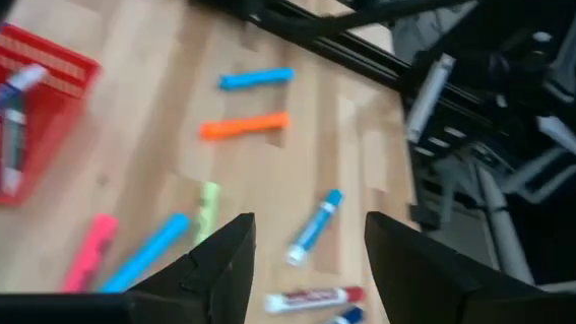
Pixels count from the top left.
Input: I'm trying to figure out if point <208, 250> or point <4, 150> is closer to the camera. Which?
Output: Point <208, 250>
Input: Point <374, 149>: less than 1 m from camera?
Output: Yep
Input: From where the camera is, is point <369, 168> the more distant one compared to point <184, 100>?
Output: Yep
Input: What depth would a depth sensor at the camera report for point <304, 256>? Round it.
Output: ~0.38 m
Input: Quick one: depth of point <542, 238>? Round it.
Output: ~1.81 m
